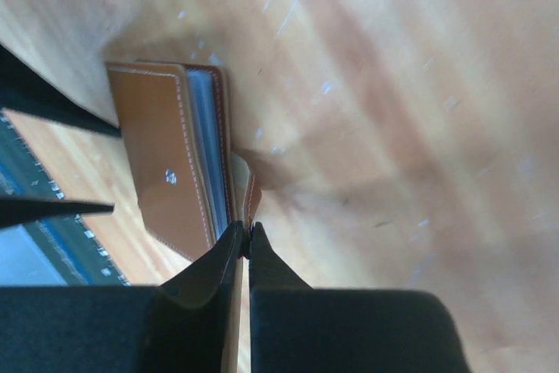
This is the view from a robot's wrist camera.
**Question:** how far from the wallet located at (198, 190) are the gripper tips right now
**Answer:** 1.2 inches.

